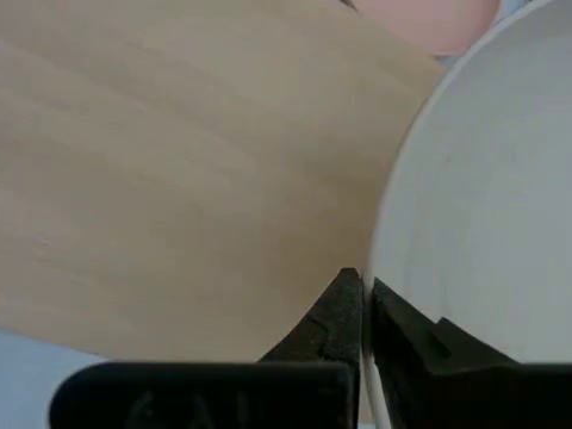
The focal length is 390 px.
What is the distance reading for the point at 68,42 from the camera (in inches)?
6.13

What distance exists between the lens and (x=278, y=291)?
0.553 ft

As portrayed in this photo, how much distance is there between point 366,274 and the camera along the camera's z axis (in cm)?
9.6

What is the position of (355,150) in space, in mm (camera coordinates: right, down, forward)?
(33, -30, 180)

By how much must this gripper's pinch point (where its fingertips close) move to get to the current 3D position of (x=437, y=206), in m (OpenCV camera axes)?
(0.028, -0.022, 0.010)

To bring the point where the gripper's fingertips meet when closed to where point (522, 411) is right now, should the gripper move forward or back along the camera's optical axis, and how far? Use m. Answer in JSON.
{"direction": "back", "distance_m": 0.073}

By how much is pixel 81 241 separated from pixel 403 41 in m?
0.171

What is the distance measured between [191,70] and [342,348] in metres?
0.140

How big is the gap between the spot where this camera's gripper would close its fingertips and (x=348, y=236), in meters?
0.070

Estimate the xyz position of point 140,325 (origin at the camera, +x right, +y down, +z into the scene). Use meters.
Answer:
(-0.057, 0.044, 0.156)

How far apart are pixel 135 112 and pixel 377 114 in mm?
107

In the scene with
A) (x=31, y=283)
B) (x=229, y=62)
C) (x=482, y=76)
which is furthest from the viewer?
(x=229, y=62)

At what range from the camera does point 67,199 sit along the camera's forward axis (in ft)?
0.500

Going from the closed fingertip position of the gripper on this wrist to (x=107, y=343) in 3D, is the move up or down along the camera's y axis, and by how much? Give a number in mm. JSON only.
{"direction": "down", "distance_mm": 30}

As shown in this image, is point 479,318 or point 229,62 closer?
point 479,318

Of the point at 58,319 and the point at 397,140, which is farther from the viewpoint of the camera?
the point at 397,140

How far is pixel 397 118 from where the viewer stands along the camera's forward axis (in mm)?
186

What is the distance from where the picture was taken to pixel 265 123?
0.562ft

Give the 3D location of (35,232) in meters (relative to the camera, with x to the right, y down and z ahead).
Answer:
(-0.092, 0.007, 0.150)

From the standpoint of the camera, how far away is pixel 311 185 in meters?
0.174

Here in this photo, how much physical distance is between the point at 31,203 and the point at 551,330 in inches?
7.77

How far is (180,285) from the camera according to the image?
0.525ft

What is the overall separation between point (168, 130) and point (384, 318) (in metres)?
0.121

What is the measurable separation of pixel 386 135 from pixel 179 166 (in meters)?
0.096

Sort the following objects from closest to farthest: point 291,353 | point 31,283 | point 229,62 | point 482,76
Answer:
point 291,353
point 482,76
point 31,283
point 229,62

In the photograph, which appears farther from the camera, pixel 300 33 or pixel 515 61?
pixel 300 33

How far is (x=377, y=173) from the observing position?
182 mm
